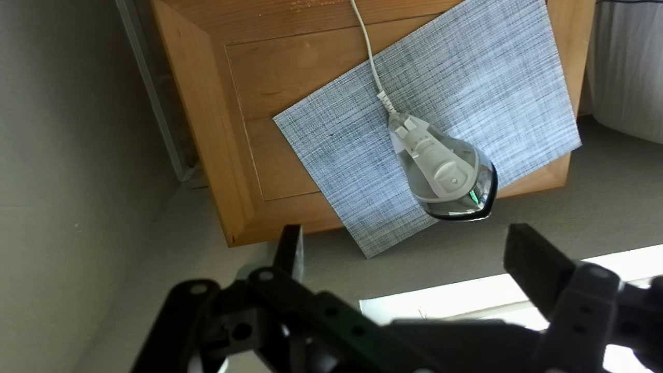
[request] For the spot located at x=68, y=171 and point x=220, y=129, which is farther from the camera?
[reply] the spot located at x=68, y=171
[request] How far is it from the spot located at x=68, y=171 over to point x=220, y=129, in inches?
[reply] approximately 14.5 in
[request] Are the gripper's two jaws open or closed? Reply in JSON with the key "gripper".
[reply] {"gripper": "open"}
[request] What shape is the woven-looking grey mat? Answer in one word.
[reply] Rectangular
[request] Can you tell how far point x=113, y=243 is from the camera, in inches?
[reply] approximately 33.6 in
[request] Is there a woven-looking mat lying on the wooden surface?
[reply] Yes, there is.
